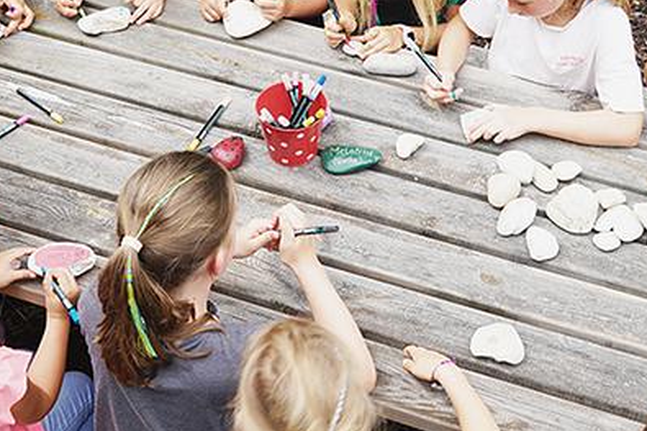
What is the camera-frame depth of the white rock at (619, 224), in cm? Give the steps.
Edge pixels: (595, 227), (643, 227)
Physical size across the line of sight ~ 11.2 cm
Size in the image = 643 - 595 = 48 px
Focal length ~ 1090 px
Distance = focal length * physical size / size in the image = 1090 * 11.2 / 48 = 254.3 cm
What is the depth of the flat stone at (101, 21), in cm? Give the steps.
Edge pixels: (77, 27), (132, 15)
Physical size across the line of sight ~ 16.2 cm
Size in the image = sqrt((132 - 77)**2 + (27 - 15)**2) = 56 px
Distance = focal length * physical size / size in the image = 1090 * 16.2 / 56 = 315.3 cm
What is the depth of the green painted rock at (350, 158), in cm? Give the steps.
Edge pixels: (319, 160), (381, 160)
Physical size across the line of sight ~ 15.1 cm
Size in the image = 381 - 319 = 62 px
Distance = focal length * physical size / size in the image = 1090 * 15.1 / 62 = 265.5 cm
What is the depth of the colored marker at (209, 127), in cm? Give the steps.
Edge pixels: (227, 100), (191, 150)
Physical size across the line of sight ~ 15.7 cm
Size in the image = sqrt((227 - 191)**2 + (150 - 100)**2) = 62 px
Distance = focal length * physical size / size in the image = 1090 * 15.7 / 62 = 276.0 cm
